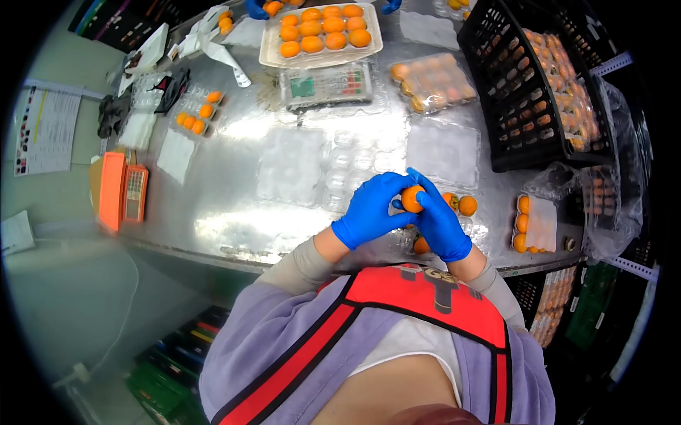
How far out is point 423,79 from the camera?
444 millimetres

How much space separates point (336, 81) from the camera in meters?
0.47

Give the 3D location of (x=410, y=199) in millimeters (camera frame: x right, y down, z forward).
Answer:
(128, -15, 341)

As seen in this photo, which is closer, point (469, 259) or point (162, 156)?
point (469, 259)

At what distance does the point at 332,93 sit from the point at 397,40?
0.28 m

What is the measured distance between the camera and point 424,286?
24.8 cm

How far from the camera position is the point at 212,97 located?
0.54 meters

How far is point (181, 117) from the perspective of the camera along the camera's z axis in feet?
1.85

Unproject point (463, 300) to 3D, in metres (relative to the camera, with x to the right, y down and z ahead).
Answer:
(0.167, 0.116, 0.224)

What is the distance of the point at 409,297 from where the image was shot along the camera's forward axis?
0.742 ft

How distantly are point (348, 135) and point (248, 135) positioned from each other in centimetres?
27.4

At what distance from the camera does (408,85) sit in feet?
1.49

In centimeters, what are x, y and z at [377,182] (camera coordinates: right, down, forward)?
(7.5, -4.3, 34.9)

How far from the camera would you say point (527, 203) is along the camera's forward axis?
16.41 inches

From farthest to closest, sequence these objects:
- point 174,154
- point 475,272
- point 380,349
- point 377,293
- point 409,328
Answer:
point 174,154, point 475,272, point 377,293, point 409,328, point 380,349

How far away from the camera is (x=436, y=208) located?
0.29 m

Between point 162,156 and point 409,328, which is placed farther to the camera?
point 162,156

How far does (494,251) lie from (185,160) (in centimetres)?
96.6

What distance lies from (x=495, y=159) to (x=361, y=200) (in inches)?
16.12

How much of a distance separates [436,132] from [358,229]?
1.155ft

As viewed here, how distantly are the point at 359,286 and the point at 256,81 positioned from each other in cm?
62.2

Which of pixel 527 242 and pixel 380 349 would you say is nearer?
pixel 380 349

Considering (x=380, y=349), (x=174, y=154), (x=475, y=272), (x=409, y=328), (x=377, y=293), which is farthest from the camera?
(x=174, y=154)
